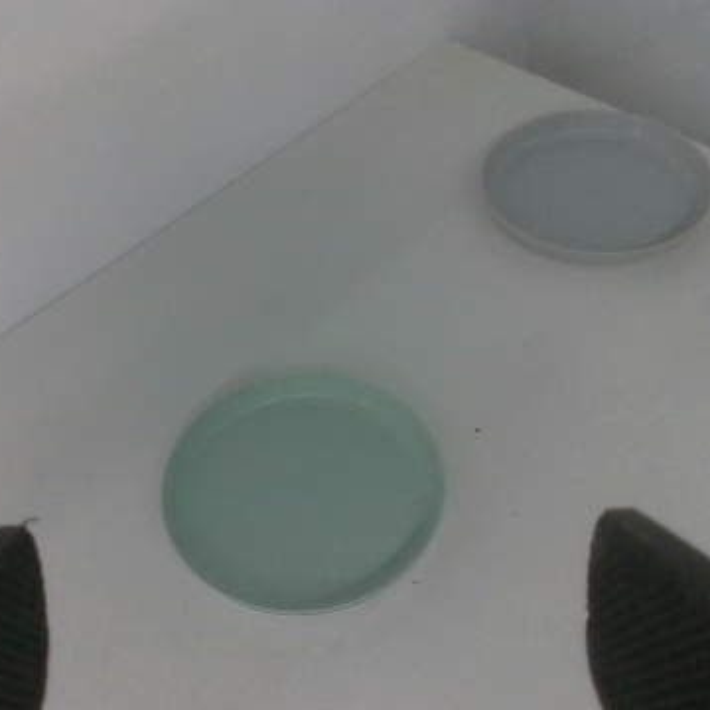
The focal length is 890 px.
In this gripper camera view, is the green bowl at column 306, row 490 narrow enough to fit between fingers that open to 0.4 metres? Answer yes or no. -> yes
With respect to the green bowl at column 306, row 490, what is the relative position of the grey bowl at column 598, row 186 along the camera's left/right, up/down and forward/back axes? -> 0.245 metres to the right; 0.231 metres up; 0.138 metres forward
